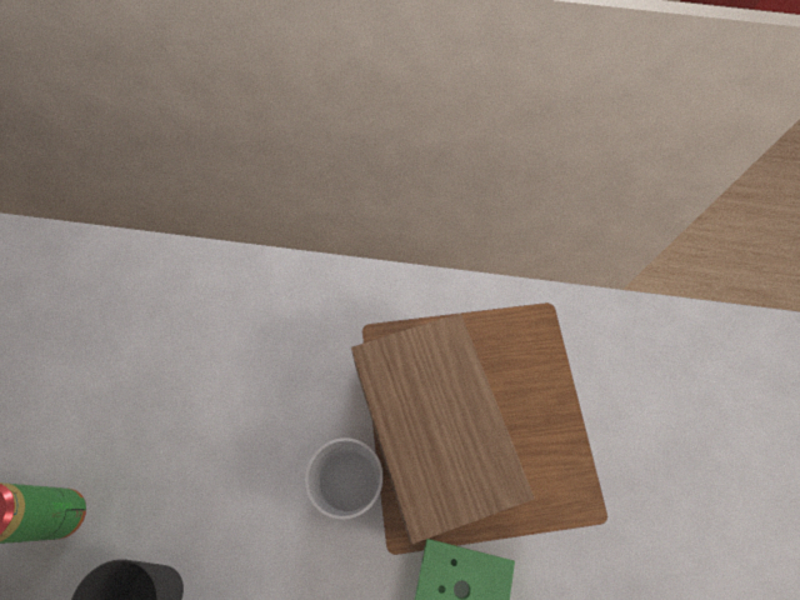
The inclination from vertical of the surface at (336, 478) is 90 degrees.
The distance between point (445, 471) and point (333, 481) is 14.7cm.
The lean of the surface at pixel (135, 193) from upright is 0 degrees.
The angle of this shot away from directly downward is 22 degrees.
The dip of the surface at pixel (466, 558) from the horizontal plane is 0 degrees.
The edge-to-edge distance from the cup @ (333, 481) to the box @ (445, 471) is 0.6cm.
